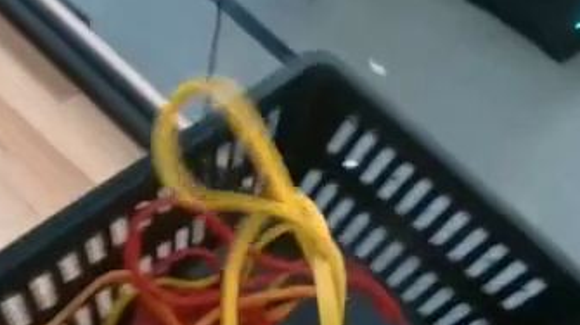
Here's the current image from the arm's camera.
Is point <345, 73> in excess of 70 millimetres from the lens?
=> yes
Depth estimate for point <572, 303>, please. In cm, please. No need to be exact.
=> 15 centimetres or so.
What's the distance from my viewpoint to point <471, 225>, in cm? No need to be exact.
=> About 16 centimetres.
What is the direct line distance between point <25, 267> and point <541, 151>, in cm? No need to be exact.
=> Around 191 centimetres.
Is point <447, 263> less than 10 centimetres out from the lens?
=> no
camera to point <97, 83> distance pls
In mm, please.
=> Somewhere near 364 millimetres.
